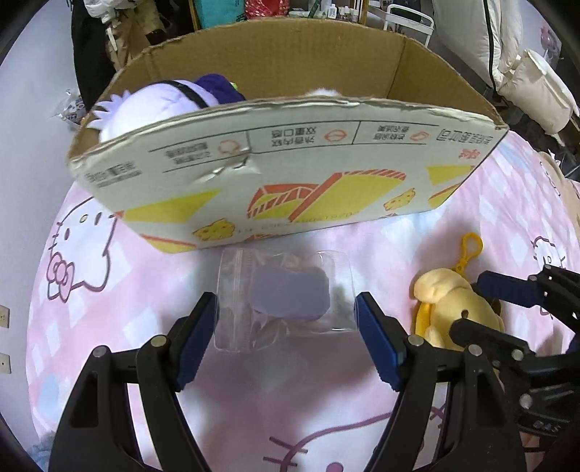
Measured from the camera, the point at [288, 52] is one hundred forty-six millimetres away.
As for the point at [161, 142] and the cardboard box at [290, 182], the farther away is the cardboard box at [290, 182].
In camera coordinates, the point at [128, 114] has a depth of seventy-four millimetres.
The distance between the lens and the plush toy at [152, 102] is seventy-six millimetres.
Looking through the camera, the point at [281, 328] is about one hundred thirty-seven millimetres away.
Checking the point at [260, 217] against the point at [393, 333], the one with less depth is the point at [393, 333].
